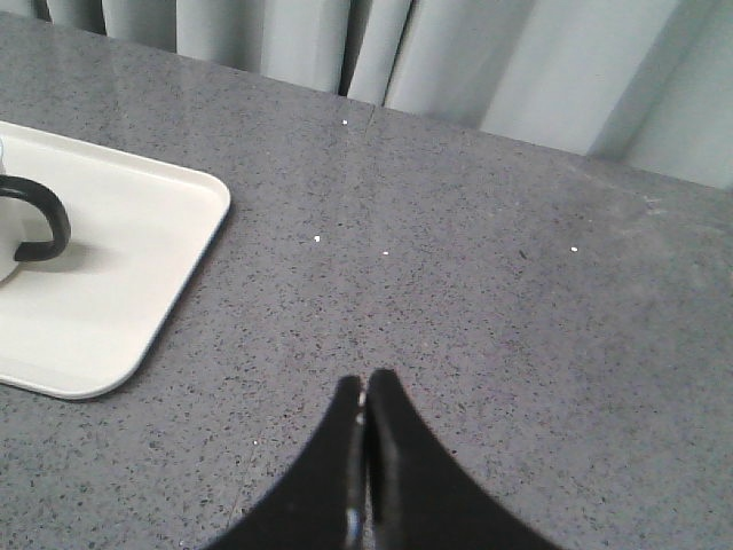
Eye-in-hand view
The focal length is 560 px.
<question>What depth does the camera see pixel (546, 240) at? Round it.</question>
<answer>52 cm.</answer>
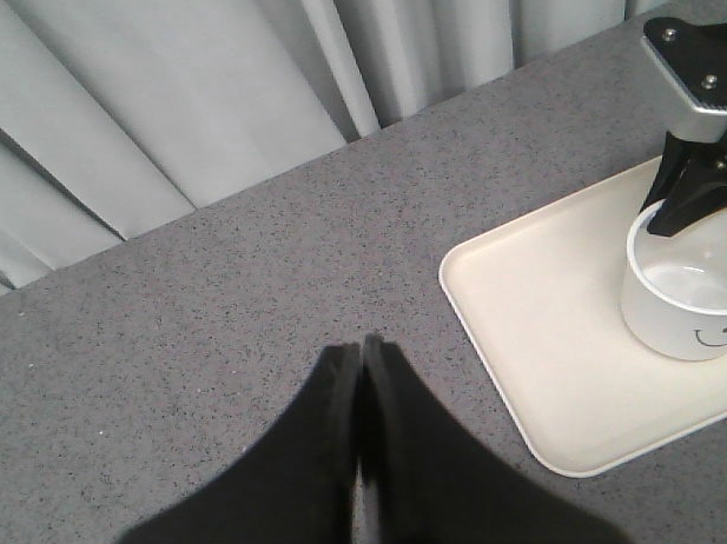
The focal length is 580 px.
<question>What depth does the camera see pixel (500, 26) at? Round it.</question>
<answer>62 cm.</answer>
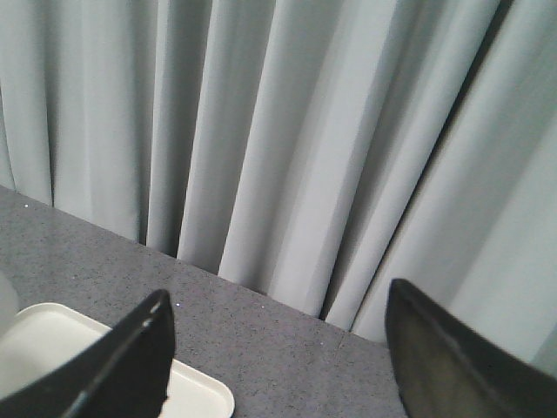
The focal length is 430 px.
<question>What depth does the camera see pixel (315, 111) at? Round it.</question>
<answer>61 cm.</answer>
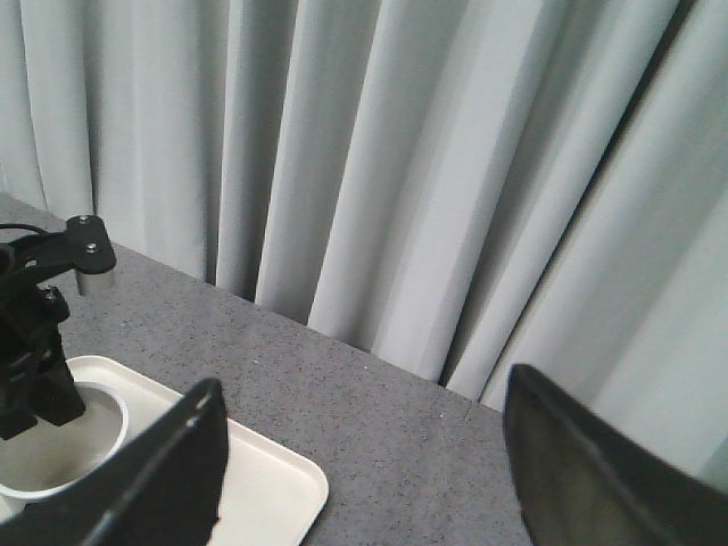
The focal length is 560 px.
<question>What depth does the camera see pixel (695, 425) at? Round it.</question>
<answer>59 cm.</answer>
